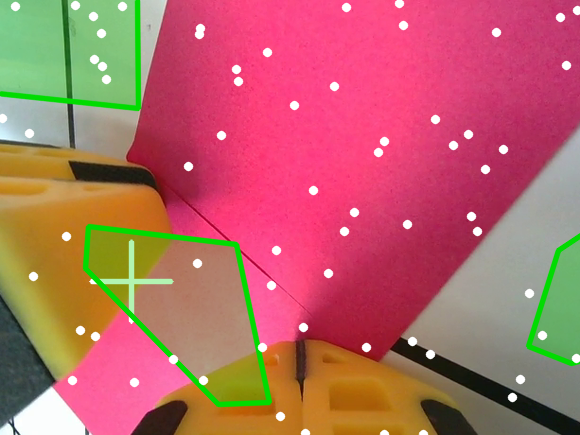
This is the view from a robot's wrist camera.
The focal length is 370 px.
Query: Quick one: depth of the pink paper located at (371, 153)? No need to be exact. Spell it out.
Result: seven centimetres
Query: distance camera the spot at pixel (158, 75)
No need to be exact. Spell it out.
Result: ten centimetres
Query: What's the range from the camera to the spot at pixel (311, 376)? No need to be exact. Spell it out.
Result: seven centimetres
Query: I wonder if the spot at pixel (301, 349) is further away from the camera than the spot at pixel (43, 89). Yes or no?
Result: no
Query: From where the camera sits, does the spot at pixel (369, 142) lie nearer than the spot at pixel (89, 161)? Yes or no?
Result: yes
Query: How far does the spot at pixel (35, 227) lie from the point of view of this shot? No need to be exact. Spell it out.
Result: six centimetres
